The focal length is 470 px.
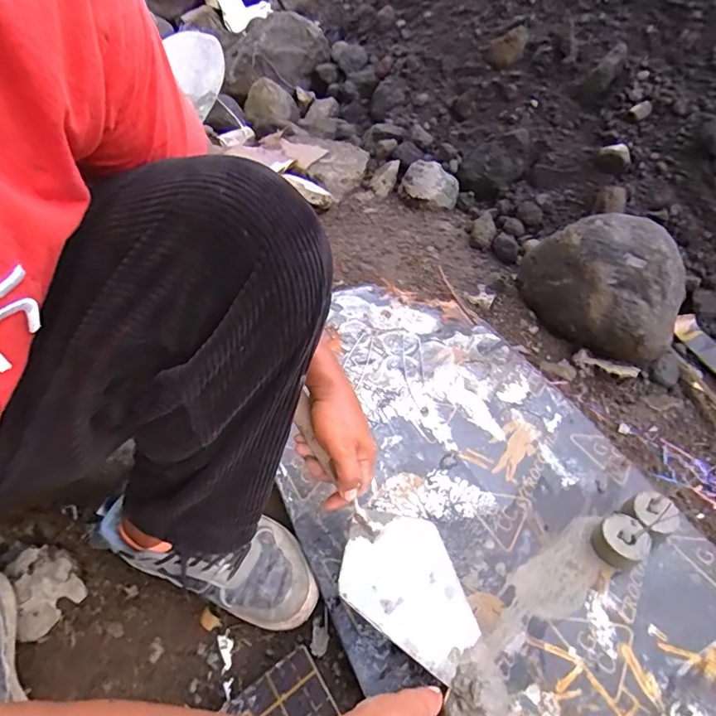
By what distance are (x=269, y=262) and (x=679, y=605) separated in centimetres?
58.9

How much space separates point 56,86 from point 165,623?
558 mm

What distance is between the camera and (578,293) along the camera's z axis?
0.81m

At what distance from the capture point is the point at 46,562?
0.57 meters

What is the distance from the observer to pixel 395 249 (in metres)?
1.00

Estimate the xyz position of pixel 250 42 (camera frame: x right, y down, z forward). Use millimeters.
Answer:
(-323, -950, 1407)

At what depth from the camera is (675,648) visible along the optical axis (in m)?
0.50

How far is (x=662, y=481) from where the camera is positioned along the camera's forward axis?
677 millimetres

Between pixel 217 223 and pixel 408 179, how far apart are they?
945 mm

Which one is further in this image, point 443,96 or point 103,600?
point 443,96

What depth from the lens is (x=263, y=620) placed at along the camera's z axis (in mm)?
515

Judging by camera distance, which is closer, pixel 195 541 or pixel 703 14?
pixel 195 541

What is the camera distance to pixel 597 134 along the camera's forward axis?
1.08 meters

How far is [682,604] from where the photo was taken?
1.734 feet

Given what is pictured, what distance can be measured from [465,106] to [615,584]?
1.09m

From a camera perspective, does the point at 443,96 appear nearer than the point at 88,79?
No

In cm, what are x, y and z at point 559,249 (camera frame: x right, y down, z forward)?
(36.3, -19.6, 84.0)

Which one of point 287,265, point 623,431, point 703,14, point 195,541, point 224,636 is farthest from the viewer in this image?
point 703,14

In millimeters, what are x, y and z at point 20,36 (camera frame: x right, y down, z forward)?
(-140, -133, 194)

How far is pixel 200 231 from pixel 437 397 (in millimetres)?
509

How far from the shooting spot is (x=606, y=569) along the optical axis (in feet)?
1.80

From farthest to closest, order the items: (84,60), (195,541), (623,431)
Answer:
(623,431), (195,541), (84,60)

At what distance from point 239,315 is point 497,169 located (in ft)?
3.38
